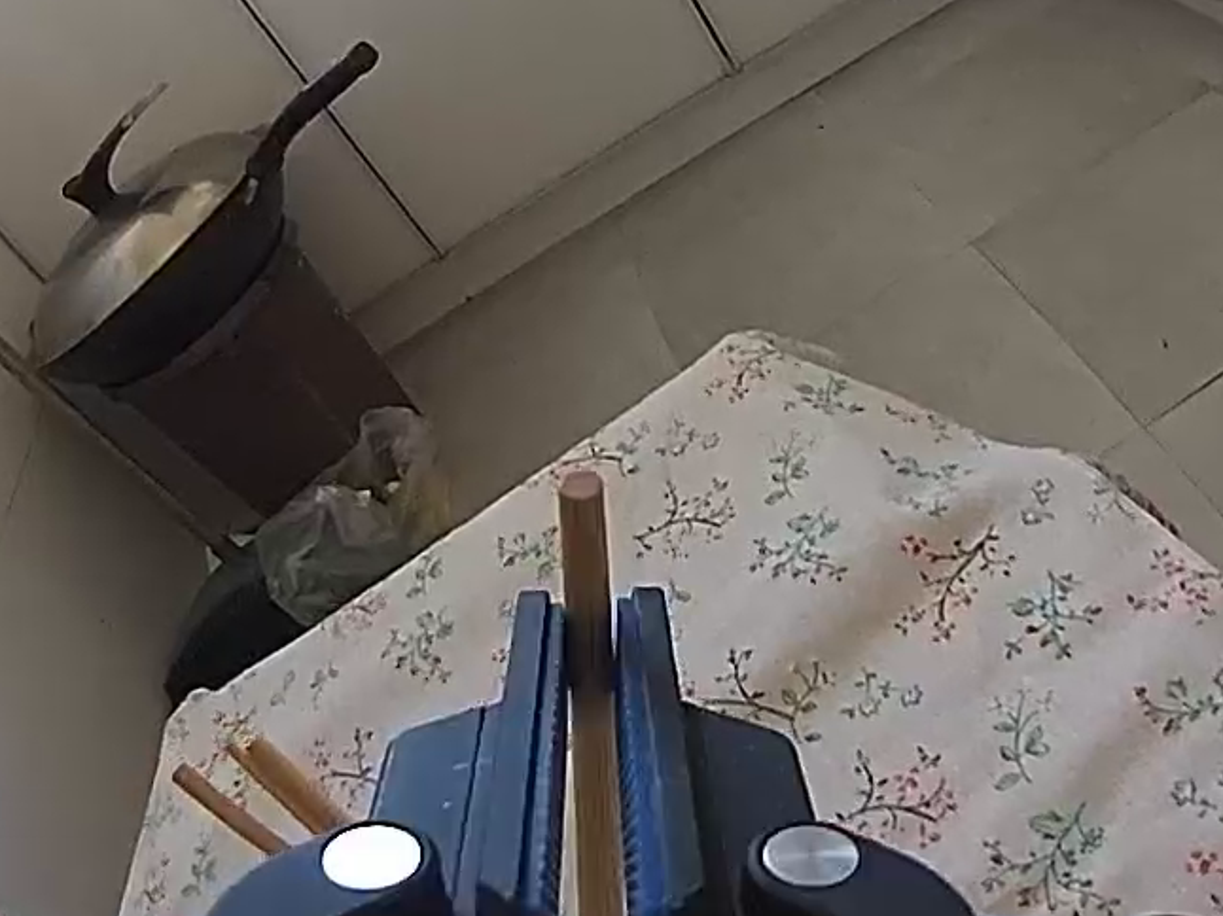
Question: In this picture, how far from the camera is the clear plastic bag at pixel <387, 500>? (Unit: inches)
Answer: 41.4 in.

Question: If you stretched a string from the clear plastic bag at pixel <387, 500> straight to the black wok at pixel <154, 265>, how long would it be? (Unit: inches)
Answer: 11.8 in.

